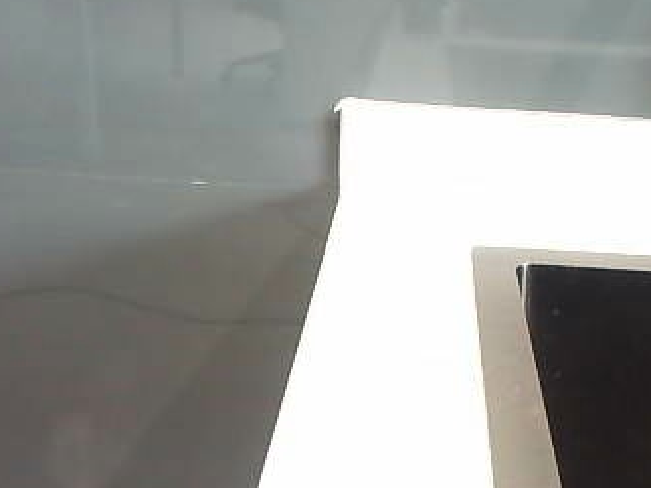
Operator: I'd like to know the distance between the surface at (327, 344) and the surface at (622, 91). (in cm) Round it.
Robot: Measured in 3D, the distance from the surface at (327, 344) to the surface at (622, 91) is 33 cm.
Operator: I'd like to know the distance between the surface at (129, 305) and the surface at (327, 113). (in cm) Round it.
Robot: Measured in 3D, the distance from the surface at (129, 305) to the surface at (327, 113) is 20 cm.
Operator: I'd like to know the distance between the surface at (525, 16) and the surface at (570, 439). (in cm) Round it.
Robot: Measured in 3D, the distance from the surface at (525, 16) to the surface at (570, 439) is 28 cm.
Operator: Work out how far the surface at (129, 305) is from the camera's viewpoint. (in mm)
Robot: The camera is separated from the surface at (129, 305) by 677 mm.
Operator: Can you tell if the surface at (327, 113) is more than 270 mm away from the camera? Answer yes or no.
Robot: yes
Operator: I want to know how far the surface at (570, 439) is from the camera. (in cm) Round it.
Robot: The estimated depth of the surface at (570, 439) from the camera is 51 cm.
